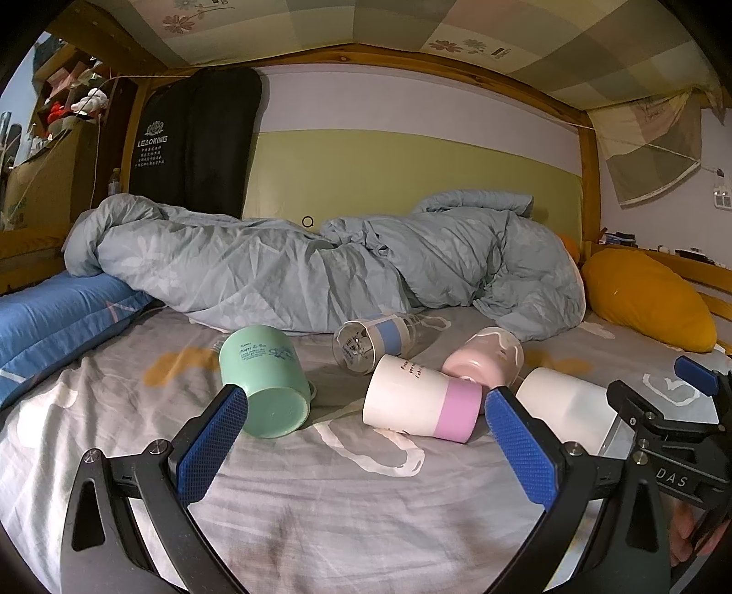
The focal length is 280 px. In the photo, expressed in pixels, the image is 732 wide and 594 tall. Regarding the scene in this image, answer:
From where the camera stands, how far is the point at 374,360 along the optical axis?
37.9cm

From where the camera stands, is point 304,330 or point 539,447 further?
point 304,330

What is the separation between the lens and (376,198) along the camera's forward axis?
3.041 ft

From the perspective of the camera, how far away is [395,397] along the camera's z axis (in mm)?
251

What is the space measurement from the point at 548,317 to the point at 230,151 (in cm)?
104.9

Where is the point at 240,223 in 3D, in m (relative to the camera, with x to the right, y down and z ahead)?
(-0.293, -0.193, 0.602)

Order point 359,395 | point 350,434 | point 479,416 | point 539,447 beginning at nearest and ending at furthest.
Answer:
point 539,447 → point 350,434 → point 479,416 → point 359,395

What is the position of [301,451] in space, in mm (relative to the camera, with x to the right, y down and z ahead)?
(-57, 133, 226)

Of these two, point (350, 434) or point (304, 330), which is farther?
point (304, 330)

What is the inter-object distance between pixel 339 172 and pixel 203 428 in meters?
0.957

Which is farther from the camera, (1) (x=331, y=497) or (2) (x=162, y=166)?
(2) (x=162, y=166)

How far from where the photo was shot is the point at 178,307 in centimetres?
46.5

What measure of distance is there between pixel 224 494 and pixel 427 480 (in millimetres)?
164

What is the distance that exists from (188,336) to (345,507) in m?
0.421

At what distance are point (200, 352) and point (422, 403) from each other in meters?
0.339

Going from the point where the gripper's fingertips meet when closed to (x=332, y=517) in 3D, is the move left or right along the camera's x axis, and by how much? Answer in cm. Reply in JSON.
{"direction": "left", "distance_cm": 2.2}

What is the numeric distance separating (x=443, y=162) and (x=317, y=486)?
1.039 meters

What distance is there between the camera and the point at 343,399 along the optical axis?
324mm

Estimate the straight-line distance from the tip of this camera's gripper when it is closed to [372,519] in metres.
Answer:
0.123

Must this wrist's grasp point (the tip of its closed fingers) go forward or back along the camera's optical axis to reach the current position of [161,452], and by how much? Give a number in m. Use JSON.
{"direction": "back", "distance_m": 0.071}

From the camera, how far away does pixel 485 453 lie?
225mm

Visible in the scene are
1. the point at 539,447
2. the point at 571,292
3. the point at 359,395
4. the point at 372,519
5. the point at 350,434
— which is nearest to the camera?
the point at 539,447

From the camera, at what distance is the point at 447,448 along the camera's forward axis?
0.239m

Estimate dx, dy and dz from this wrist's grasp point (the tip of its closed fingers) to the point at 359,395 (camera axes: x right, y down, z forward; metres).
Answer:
(-0.006, 0.077, 0.205)

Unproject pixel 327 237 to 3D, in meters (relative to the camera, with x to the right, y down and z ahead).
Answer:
(-0.093, -0.170, 0.686)

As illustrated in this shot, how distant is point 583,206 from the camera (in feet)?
3.255

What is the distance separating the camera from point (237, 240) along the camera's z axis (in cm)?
51.5
